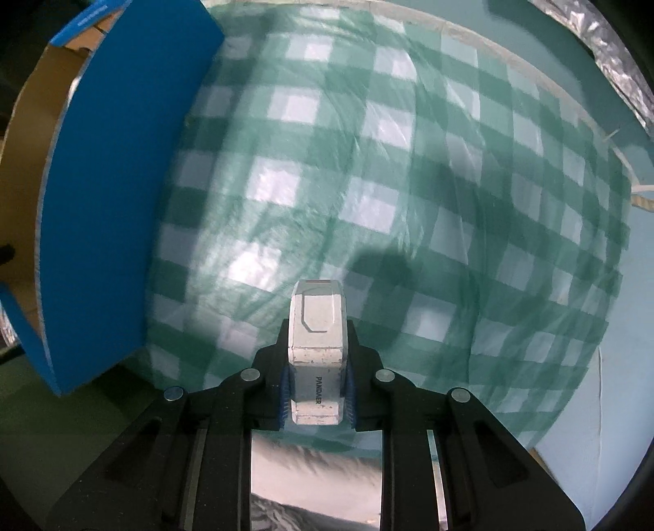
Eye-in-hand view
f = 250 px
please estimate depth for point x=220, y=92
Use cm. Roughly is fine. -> The camera is 16 cm from point x=220, y=92.
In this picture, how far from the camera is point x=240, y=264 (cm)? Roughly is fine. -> Approximately 17 cm.
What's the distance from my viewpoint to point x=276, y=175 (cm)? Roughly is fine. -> Around 16 cm.
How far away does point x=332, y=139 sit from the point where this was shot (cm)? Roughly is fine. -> About 16 cm from the camera.
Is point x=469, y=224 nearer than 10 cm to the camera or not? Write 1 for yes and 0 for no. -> 0
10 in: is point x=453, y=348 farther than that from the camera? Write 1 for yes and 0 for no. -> 0
